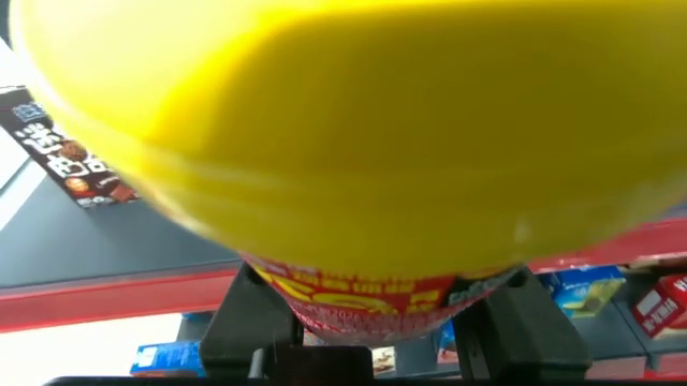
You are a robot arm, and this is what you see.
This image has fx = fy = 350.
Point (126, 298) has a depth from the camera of 32.9 cm.
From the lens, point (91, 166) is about 37.6 cm away.
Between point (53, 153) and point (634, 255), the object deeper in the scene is point (53, 153).
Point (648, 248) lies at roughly 30.6 cm from the camera.
